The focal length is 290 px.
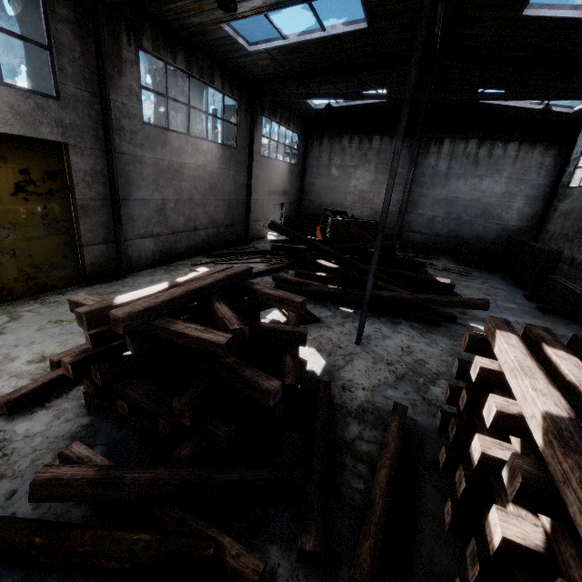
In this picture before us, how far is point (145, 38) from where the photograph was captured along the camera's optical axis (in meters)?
8.77

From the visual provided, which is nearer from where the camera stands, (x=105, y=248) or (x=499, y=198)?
(x=105, y=248)

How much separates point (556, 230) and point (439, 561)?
1947cm

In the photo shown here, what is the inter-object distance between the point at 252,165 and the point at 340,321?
10832mm

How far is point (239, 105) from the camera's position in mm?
13602

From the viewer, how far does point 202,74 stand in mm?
11109

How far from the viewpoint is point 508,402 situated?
8.75ft

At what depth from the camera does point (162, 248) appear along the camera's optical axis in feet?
36.7

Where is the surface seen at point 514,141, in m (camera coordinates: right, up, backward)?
(13.22, 8.86, -17.23)

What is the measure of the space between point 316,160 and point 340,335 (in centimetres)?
1806

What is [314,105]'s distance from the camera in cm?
1775

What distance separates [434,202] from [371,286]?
16.4 m

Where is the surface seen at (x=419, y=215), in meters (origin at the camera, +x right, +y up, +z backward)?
(8.94, 5.28, -20.22)

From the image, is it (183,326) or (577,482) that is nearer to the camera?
(577,482)

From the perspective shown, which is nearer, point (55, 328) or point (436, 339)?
point (55, 328)

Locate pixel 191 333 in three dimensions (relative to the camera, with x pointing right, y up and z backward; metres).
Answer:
(-1.25, -0.53, -3.65)

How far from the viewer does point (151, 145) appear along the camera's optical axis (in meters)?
9.75

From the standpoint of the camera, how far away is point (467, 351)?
3941mm

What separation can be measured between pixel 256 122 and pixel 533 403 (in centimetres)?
1657

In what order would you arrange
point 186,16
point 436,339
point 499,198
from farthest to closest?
1. point 499,198
2. point 186,16
3. point 436,339

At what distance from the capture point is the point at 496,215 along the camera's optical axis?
18.6m

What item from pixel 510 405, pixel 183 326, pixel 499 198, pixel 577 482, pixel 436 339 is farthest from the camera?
pixel 499 198

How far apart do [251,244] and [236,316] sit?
13377 millimetres
